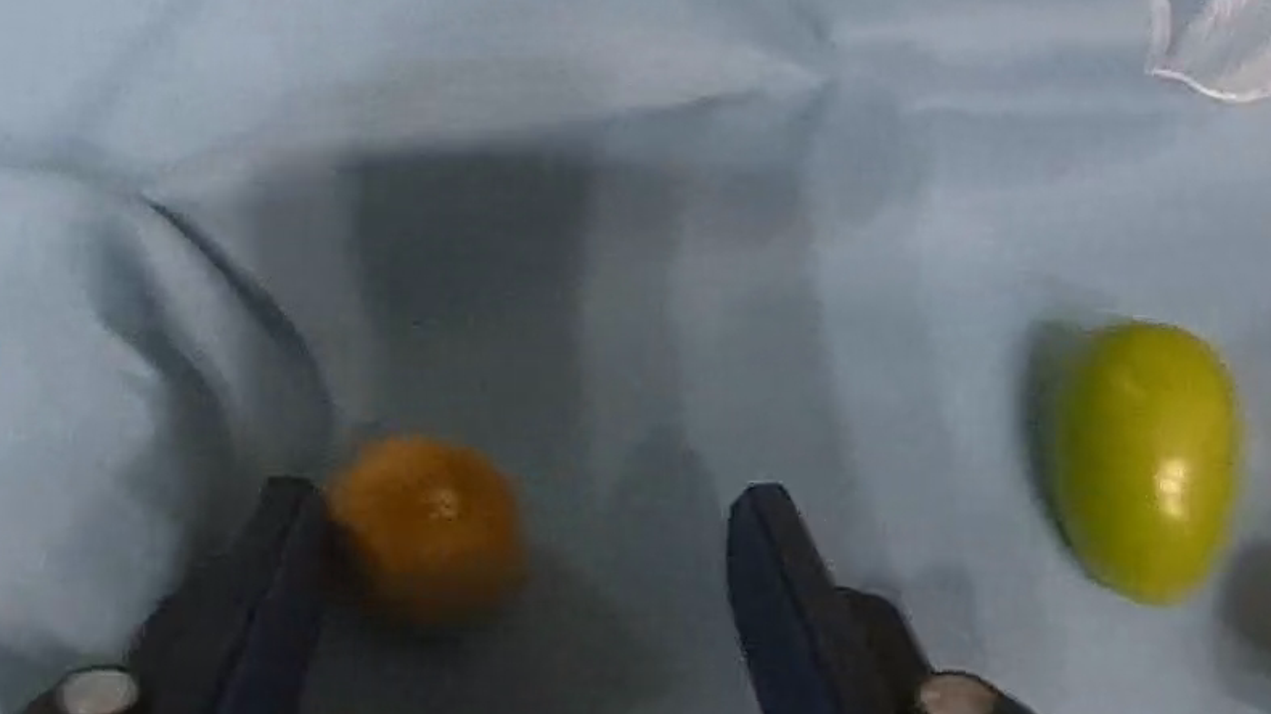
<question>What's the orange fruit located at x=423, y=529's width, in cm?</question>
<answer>2.2</answer>
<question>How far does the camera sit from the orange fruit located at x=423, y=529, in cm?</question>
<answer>12.0</answer>
